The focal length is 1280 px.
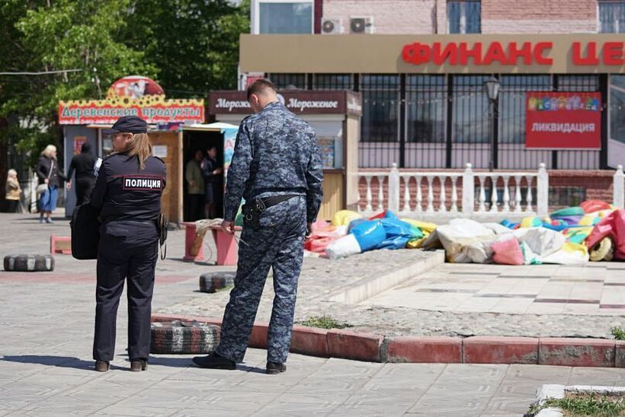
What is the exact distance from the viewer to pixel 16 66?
44.8 m

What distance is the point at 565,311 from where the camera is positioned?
460 inches

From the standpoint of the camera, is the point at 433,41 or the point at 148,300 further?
the point at 433,41

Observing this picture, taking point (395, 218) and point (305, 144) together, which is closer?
point (305, 144)

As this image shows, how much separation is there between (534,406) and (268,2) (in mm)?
30762

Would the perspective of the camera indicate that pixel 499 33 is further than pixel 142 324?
Yes

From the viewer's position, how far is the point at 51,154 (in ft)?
92.4

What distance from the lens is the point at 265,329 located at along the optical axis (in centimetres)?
953

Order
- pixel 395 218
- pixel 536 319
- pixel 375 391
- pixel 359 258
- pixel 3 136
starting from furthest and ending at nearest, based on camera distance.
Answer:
pixel 3 136 > pixel 395 218 > pixel 359 258 > pixel 536 319 > pixel 375 391

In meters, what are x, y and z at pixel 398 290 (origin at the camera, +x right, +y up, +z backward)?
(0.95, -0.91, -14.20)

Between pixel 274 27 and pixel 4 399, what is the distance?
30.2 m

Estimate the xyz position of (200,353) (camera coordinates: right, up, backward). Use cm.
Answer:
(-79, -103, -905)

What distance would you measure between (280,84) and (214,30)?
23.2m

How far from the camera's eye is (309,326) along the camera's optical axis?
9453 millimetres

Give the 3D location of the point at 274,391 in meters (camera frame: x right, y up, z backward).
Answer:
(-0.23, -1.10, -7.68)

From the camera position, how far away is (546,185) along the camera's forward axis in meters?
27.2

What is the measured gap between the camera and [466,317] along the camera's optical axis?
9961 millimetres

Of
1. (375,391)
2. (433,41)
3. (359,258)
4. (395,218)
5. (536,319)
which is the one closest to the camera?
(375,391)

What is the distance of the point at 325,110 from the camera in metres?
25.7

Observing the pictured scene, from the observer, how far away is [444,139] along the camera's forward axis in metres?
33.6

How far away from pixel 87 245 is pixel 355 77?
25857mm

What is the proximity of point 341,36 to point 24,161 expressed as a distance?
698 inches

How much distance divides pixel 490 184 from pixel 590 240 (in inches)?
504
